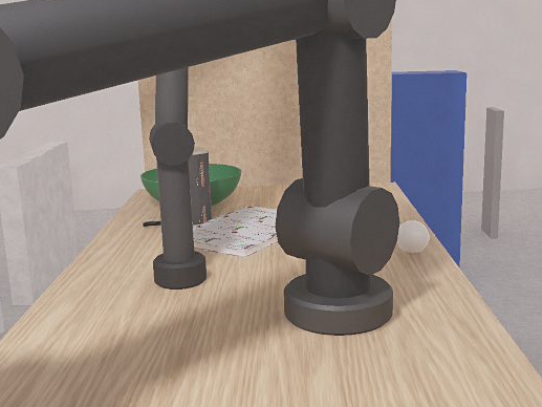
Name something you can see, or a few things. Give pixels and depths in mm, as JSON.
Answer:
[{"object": "ball", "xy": [412, 236], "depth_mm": 1021}, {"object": "book", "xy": [238, 232], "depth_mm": 1147}]

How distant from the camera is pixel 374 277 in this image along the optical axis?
850 mm

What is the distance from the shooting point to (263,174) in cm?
168.3

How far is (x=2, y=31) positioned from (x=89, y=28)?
74mm

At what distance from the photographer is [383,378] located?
67.6cm

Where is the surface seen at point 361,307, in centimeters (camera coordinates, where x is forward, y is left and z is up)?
(76.6, -9.9, -11.5)

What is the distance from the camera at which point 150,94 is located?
1642mm

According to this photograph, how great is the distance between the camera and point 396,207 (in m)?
0.80

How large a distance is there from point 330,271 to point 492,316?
20.2cm

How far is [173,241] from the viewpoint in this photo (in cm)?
92.6

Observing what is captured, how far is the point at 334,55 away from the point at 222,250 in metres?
0.45

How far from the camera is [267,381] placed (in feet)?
2.22

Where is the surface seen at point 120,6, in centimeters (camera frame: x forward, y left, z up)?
(53.3, 11.5, 14.9)

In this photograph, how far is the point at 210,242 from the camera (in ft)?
3.59

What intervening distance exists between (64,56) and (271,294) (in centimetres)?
48.4
